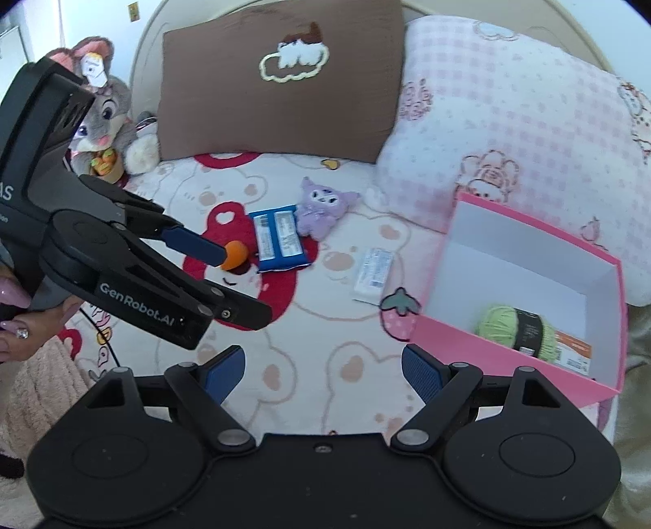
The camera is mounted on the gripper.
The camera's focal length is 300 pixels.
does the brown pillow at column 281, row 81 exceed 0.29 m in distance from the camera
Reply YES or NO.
YES
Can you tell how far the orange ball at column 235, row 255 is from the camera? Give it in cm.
47.3 cm
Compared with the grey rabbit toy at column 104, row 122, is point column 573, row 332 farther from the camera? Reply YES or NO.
NO
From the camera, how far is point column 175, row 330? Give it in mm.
114 mm
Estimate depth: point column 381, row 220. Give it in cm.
50.3 cm
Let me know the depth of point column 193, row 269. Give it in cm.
49.6 cm
